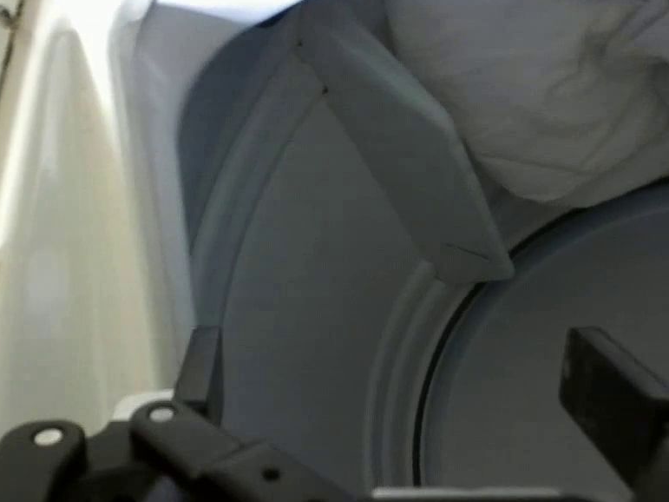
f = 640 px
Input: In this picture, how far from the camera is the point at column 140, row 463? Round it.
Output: 11 cm
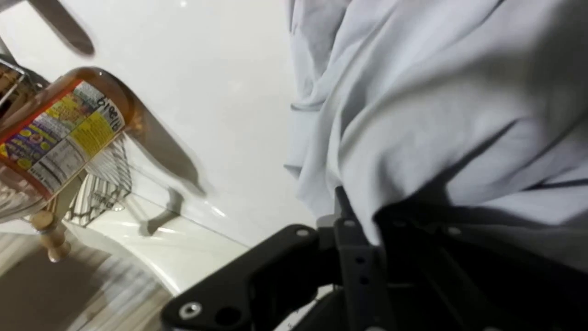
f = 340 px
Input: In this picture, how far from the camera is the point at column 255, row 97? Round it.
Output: 28 cm
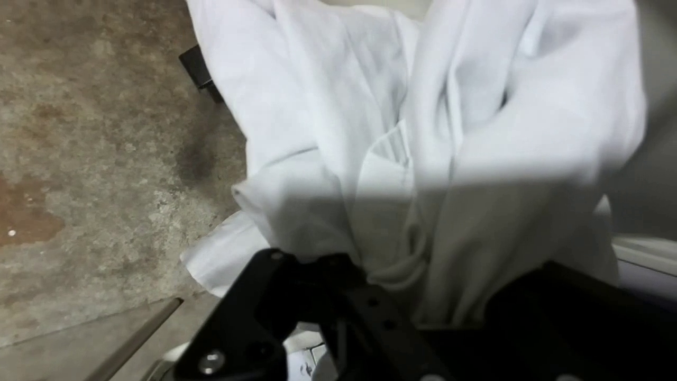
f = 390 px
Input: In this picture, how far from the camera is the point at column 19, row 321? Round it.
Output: 78 cm
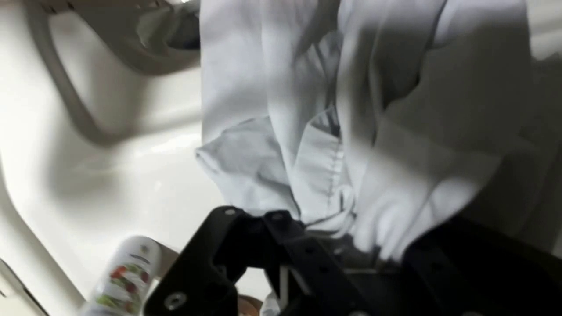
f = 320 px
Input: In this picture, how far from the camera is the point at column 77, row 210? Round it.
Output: 28 cm
